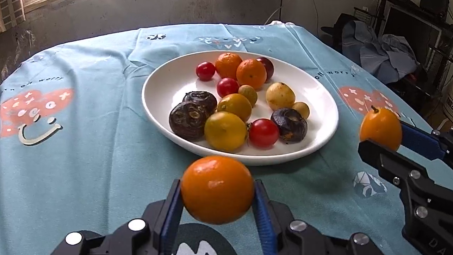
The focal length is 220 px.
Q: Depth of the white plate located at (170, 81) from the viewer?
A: Its depth is about 30.4 cm.
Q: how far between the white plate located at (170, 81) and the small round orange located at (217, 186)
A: Looks like 23.7 cm.
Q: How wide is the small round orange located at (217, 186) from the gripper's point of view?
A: Around 3.7 cm across.
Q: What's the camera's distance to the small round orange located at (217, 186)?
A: Around 9.8 cm.
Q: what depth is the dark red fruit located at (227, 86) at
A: It's 28.1 cm away.
